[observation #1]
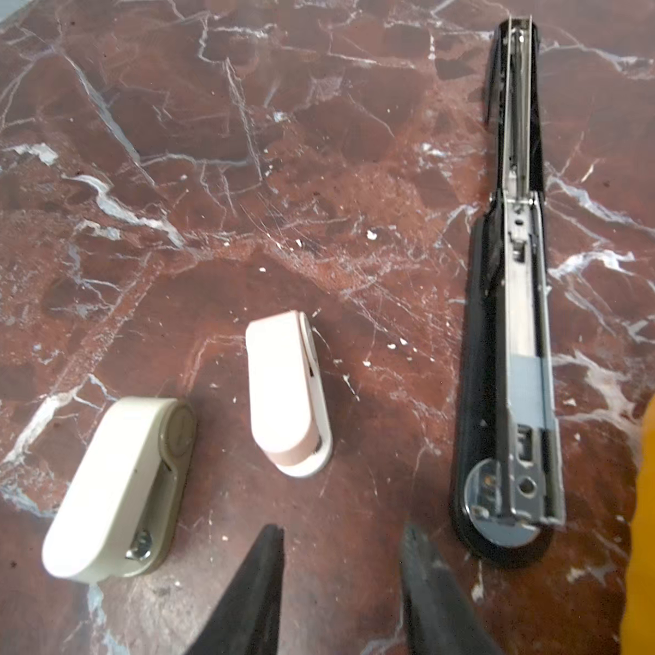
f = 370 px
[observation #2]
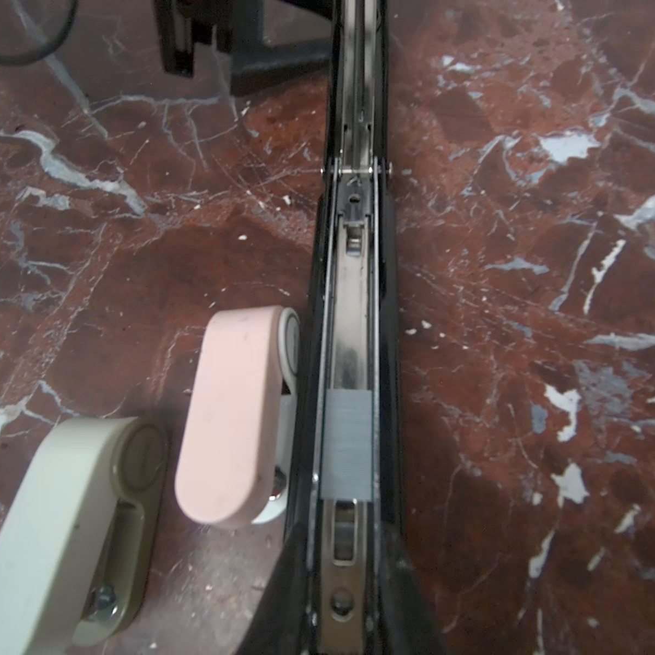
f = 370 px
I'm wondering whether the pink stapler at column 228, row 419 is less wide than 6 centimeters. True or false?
True.

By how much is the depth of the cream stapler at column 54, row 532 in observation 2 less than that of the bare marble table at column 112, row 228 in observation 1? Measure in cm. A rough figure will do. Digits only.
14

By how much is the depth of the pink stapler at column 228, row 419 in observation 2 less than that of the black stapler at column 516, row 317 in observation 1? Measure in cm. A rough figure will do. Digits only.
5

